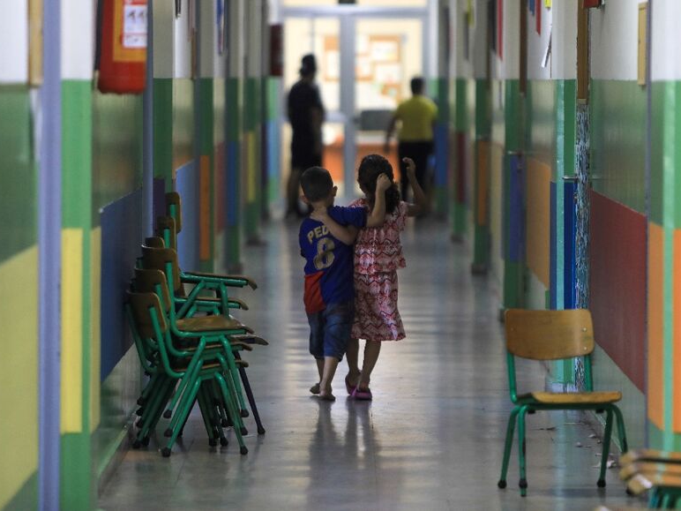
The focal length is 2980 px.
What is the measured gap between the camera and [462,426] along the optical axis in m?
13.7

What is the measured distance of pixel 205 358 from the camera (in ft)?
40.4

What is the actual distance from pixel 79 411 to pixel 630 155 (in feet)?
8.89

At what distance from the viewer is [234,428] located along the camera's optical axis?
41.6 ft

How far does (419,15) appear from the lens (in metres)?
40.0

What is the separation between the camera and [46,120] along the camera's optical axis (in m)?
10.1

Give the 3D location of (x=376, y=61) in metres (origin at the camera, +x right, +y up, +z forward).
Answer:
(0.48, 2.61, 40.06)

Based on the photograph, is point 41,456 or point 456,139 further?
point 456,139

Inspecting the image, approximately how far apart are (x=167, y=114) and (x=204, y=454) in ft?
11.2

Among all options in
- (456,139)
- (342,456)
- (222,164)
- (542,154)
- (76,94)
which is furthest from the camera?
(456,139)

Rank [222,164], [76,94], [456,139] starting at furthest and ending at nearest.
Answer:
1. [456,139]
2. [222,164]
3. [76,94]

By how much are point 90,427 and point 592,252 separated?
410cm

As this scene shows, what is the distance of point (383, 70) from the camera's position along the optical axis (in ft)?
131

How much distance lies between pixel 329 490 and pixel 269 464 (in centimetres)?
82

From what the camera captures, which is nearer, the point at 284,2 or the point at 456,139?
the point at 456,139

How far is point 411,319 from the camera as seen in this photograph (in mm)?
20560

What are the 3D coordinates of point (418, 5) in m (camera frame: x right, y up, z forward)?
(1.06, 3.37, 40.28)

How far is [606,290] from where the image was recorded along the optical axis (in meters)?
13.1

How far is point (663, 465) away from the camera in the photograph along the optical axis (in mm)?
8815

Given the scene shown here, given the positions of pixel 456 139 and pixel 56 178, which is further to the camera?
pixel 456 139

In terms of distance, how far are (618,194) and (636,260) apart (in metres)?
0.86

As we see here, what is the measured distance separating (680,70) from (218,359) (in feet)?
11.3

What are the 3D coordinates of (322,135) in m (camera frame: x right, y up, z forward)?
(-0.21, 1.38, 34.38)
